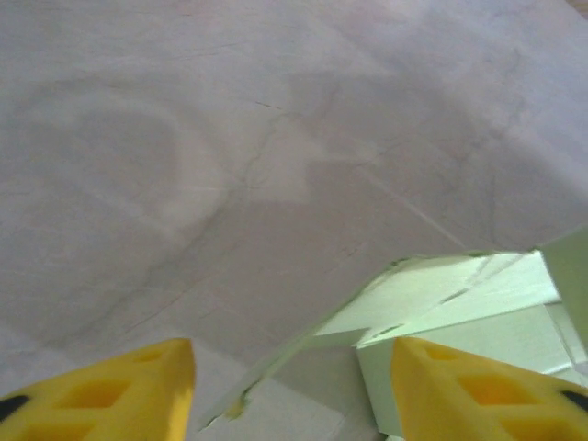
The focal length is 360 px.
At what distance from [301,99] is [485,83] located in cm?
21.2

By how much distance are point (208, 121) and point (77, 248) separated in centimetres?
10.4

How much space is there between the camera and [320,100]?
0.261 meters

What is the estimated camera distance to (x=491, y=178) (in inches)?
11.03

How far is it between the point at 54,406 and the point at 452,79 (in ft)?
1.215

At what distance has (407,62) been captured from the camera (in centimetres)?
32.2

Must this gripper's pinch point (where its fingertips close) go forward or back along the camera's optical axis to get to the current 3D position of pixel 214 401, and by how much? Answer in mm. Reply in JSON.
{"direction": "forward", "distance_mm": 57}

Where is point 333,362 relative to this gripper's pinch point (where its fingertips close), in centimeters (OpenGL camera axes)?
(2.1, -3.3, -8.0)

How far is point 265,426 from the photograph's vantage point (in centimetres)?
15.1

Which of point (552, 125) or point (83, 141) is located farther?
point (552, 125)

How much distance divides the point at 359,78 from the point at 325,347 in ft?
0.699

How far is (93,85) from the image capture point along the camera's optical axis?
8.10 inches

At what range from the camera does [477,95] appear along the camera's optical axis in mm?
334

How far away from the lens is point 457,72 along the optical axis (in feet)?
1.124

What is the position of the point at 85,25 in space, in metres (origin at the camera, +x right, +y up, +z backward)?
(-0.128, 0.124, -0.226)

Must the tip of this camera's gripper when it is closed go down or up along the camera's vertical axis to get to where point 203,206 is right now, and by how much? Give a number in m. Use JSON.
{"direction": "up", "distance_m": 0.043}

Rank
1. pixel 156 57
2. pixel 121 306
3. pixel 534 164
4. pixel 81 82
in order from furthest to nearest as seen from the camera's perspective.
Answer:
pixel 534 164 > pixel 156 57 > pixel 81 82 > pixel 121 306

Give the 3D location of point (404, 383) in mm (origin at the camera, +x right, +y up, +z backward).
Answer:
(27, -38, -84)

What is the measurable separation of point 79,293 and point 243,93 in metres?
0.157

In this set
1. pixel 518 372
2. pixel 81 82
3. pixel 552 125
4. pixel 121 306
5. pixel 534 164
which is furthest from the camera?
pixel 552 125

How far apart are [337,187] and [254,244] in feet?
0.228

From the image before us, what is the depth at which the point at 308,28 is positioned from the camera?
299 mm

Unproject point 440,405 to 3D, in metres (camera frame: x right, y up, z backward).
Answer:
(0.028, -0.034, -0.066)

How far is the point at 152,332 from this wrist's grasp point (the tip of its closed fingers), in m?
0.087

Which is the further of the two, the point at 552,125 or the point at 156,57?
the point at 552,125

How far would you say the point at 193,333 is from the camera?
0.524ft

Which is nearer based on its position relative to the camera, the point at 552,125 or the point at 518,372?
the point at 518,372
